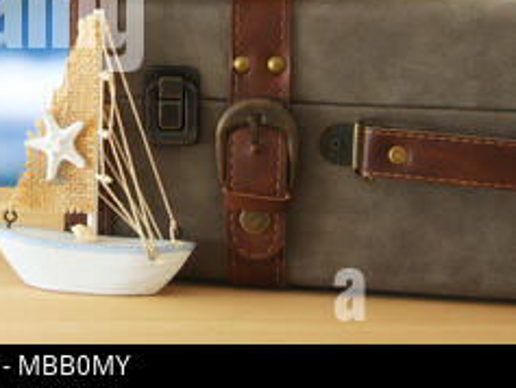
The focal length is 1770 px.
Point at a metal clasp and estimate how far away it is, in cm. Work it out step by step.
Position in the image: (253, 123)
Opposite edges: (218, 125), (297, 138)
Apparent size = √((297 − 218)² + (138 − 125)²) = 80 px
Real size ≈ 4.8 cm
Distance from the camera = focal length × real size ÷ apparent size = 1770 × 4.8 ÷ 80 = 106.2 cm
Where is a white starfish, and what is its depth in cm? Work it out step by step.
Position in the image: (57, 144)
Opposite edges: (46, 112), (55, 177)
Apparent size = √((55 − 46)² + (177 − 112)²) = 66 px
Real size ≈ 4.0 cm
Distance from the camera = focal length × real size ÷ apparent size = 1770 × 4.0 ÷ 66 = 107.3 cm
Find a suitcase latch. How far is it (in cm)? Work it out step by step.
Position in the image: (173, 105)
Opposite edges: (170, 66), (175, 142)
Apparent size = √((175 − 170)² + (142 − 66)²) = 76 px
Real size ≈ 4.7 cm
Distance from the camera = focal length × real size ÷ apparent size = 1770 × 4.7 ÷ 76 = 109.5 cm
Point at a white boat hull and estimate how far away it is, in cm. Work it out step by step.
Position in the image: (88, 262)
Opposite edges: (1, 251), (177, 271)
Apparent size = √((177 − 1)² + (271 − 251)²) = 177 px
Real size ≈ 10.7 cm
Distance from the camera = focal length × real size ÷ apparent size = 1770 × 10.7 ÷ 177 = 107.0 cm
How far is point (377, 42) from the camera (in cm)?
106.2
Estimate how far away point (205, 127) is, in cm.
109.1
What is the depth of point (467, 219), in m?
1.060
